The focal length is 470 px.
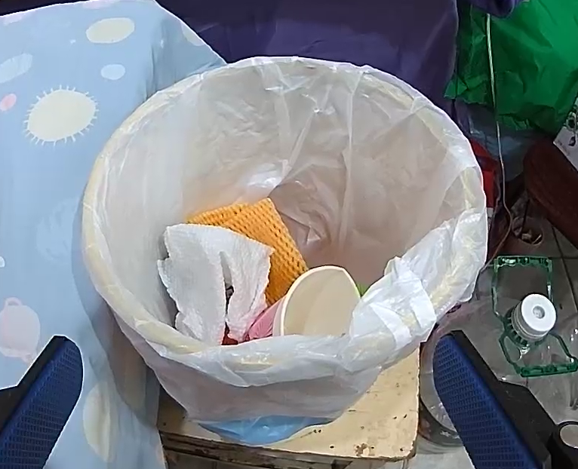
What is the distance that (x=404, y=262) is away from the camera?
247 millimetres

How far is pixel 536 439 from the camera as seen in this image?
0.071 m

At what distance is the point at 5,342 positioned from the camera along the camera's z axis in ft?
0.797

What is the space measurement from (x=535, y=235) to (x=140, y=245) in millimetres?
1054

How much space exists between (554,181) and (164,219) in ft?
2.162

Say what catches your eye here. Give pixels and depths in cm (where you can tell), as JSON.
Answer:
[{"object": "lined bin", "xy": [287, 228]}, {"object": "paper cup", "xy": [321, 303], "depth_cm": 31.2}]

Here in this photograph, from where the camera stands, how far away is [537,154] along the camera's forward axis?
73.8 cm

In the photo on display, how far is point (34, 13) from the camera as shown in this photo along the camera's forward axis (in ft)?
1.513

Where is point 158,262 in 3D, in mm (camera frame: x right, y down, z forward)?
(-107, 24, 373)

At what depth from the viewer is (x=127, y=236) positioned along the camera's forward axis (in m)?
0.305

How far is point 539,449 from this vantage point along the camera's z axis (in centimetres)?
6.9

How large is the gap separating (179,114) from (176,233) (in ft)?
0.302

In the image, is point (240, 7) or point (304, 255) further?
point (240, 7)

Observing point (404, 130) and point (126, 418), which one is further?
point (404, 130)

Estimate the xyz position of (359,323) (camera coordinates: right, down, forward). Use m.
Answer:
(0.034, 0.043, 0.219)

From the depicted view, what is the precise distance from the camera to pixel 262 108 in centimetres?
37.5

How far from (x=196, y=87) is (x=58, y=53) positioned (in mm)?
186

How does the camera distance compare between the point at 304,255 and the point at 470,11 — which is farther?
the point at 470,11
